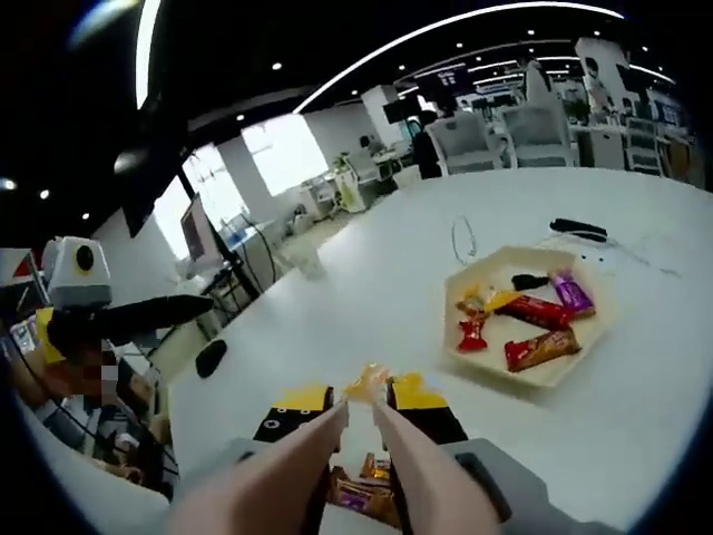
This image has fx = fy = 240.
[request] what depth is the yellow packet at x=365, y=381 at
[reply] 232 mm
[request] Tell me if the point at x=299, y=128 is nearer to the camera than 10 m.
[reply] yes
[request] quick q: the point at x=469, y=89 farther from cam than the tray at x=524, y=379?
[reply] yes
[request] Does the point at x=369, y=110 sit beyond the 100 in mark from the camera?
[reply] yes
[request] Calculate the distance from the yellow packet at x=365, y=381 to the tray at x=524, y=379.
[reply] 158 mm
